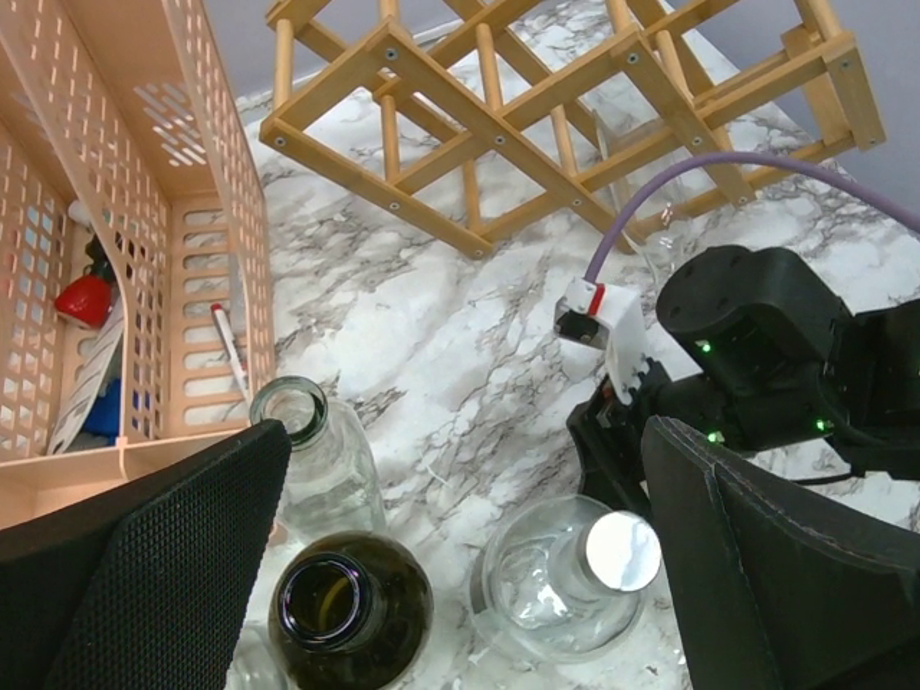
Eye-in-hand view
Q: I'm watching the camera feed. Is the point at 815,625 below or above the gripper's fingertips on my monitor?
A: below
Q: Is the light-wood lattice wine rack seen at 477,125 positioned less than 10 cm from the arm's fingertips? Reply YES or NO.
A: NO
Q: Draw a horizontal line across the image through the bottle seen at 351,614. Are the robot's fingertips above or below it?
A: above
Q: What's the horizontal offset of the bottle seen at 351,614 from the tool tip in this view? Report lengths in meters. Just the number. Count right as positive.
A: -0.036
